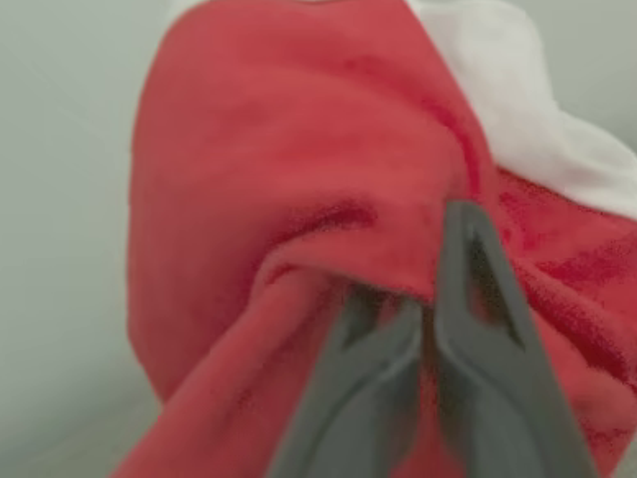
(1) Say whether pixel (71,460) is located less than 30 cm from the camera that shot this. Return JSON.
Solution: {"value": false}
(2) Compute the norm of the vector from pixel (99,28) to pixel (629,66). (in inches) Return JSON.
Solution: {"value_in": 18.0}
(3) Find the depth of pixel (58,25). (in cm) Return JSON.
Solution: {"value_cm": 42.7}
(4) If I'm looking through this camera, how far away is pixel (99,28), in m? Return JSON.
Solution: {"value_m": 0.438}
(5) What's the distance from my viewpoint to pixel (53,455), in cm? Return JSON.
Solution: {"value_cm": 48.2}
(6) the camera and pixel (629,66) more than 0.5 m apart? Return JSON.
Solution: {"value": true}
